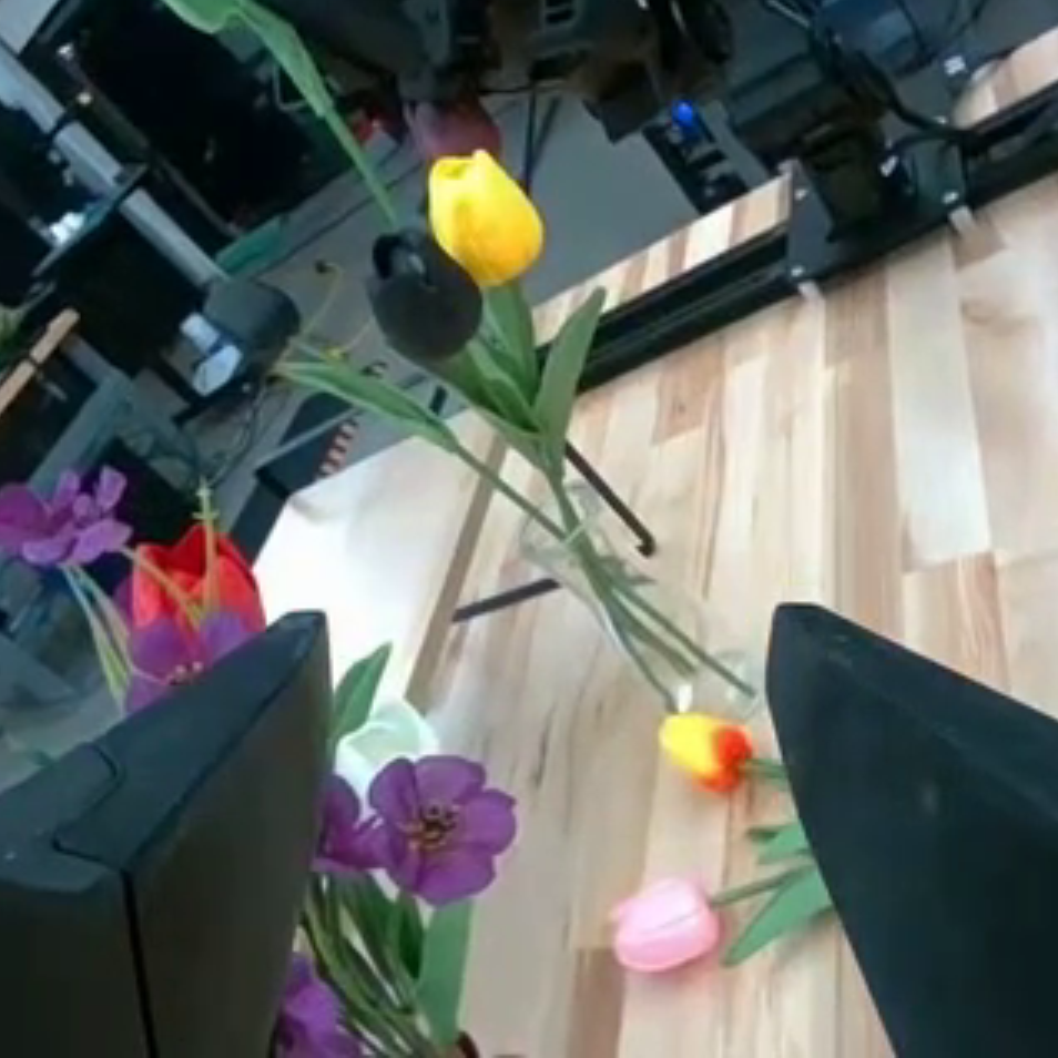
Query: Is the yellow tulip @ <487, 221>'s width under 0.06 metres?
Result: yes
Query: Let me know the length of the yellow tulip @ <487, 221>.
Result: approximately 0.047 metres
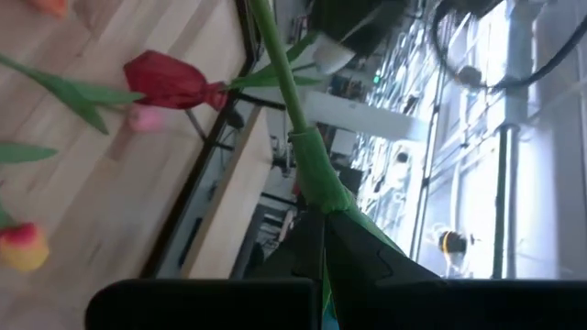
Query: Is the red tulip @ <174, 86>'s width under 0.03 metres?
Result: no
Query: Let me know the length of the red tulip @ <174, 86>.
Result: approximately 0.114 metres
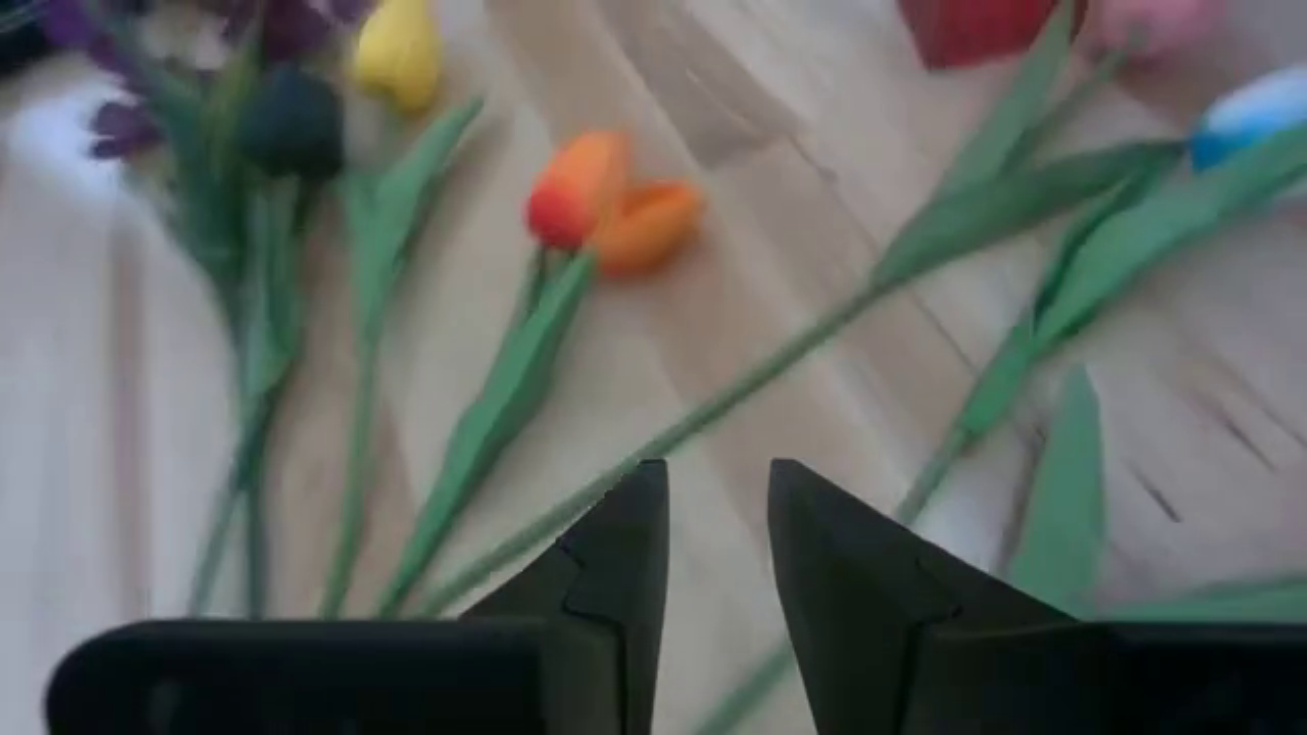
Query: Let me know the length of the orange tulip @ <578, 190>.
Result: approximately 0.043 metres
